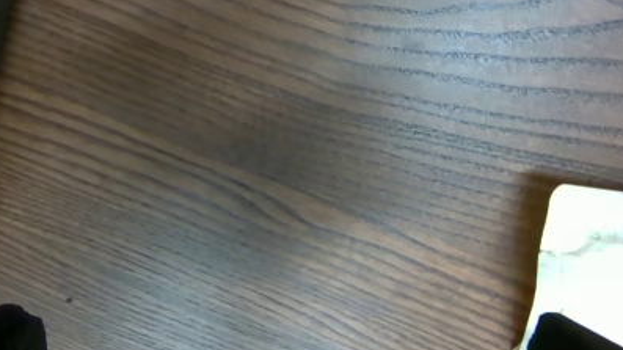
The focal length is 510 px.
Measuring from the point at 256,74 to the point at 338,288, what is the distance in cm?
10.7

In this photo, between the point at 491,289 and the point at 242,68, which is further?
the point at 491,289

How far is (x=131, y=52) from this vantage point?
216 mm

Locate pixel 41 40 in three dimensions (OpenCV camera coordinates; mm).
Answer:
(-119, -59, 215)

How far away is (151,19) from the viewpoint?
213 mm

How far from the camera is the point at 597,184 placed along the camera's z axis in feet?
0.756

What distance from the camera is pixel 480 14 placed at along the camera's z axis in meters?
0.211

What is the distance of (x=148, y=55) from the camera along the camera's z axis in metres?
0.217

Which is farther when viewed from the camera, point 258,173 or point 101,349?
point 101,349

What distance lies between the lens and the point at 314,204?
23.4 cm

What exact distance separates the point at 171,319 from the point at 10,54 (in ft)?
0.477

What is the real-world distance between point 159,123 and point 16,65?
2.71 inches

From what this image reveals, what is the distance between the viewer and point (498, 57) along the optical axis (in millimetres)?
216

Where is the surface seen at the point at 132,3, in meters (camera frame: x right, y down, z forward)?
(-0.077, -0.073, 0.211)

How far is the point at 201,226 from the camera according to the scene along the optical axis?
9.37 inches

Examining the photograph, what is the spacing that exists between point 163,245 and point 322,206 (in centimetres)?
7.8

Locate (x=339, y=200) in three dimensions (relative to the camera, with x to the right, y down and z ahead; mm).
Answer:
(12, 11, 234)

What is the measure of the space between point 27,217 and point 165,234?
6.8 cm

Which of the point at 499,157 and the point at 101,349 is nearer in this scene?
the point at 499,157

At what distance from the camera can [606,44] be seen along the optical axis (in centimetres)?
21.4

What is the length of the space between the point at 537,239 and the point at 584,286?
34 millimetres
